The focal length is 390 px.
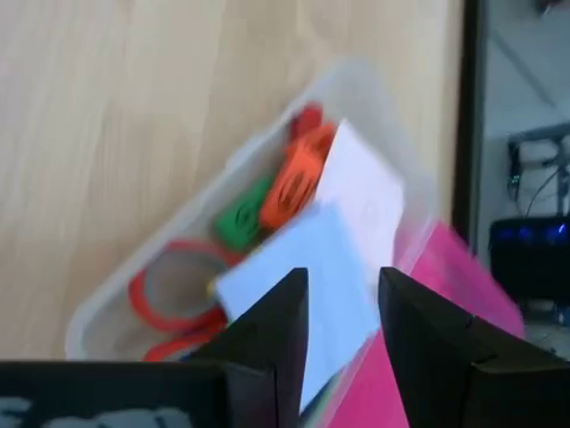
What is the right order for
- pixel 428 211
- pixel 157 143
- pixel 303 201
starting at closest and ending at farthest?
pixel 157 143 → pixel 303 201 → pixel 428 211

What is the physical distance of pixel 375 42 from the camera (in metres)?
0.298

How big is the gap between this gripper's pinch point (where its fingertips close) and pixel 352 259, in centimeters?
9.2

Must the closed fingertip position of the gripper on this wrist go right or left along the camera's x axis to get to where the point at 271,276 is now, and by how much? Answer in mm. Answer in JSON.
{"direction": "left", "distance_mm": 22}

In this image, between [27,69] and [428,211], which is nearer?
[27,69]

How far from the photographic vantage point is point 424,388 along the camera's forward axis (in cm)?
7.3

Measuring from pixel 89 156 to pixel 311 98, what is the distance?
0.461 feet

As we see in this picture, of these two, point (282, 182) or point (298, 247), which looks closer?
point (298, 247)

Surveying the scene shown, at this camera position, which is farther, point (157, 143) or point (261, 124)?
point (261, 124)

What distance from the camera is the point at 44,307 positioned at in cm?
15.6

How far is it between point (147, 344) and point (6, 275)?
0.207 ft

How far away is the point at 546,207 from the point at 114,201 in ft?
9.441

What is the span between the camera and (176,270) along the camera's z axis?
0.622 ft

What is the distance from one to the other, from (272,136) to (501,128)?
261.6cm

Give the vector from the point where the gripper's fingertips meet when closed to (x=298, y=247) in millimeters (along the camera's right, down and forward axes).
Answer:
(-10, -3, 72)

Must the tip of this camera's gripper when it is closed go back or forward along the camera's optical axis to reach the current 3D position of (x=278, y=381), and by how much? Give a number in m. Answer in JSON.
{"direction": "back", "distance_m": 0.050}

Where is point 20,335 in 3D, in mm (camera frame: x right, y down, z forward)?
(-101, 47, 152)

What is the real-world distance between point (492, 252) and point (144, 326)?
7.872 feet

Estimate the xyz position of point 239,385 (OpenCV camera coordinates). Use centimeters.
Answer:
(-0.5, 1.7, 3.9)

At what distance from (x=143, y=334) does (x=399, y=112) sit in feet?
0.817

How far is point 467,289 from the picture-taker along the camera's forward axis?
0.993 feet

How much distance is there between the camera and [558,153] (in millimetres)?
2423

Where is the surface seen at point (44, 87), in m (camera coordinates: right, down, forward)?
(-0.098, -0.052, 0.162)

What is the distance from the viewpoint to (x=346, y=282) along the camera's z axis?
0.639 feet

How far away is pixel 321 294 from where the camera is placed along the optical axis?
185 millimetres

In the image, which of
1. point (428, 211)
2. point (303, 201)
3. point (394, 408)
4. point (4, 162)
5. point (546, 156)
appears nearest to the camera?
point (4, 162)

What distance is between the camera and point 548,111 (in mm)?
2884
